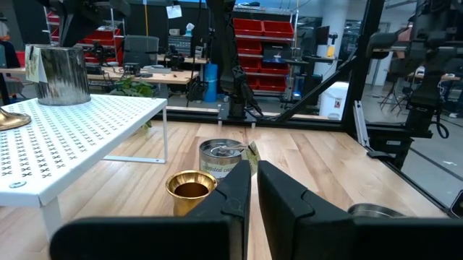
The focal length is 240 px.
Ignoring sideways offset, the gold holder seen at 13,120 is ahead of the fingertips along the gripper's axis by 6.8in.
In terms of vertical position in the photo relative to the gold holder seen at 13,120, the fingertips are further down.
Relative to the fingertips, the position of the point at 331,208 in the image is lower.
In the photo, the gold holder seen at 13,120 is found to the left of the gripper.
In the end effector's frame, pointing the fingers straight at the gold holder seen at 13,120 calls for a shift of 11.0in to the left and 1.1in down.
